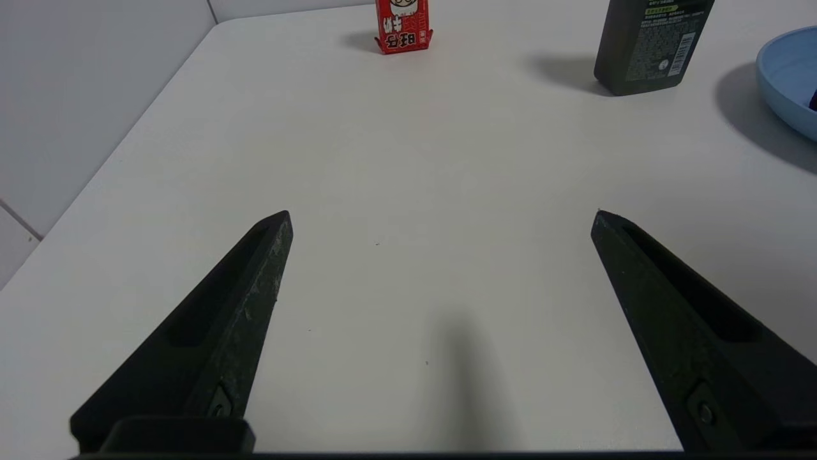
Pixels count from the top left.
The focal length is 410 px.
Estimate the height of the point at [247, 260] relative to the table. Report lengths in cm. About 9.6 centimeters
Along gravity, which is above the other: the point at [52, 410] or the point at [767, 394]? The point at [767, 394]
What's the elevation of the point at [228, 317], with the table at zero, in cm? About 10.2 centimeters
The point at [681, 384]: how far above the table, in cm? About 8.0 centimeters
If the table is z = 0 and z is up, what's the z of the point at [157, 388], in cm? About 10.7 centimeters
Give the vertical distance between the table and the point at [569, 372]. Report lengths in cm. About 0.0 centimeters
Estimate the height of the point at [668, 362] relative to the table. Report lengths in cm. About 7.9 centimeters
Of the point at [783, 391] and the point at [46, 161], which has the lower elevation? The point at [46, 161]
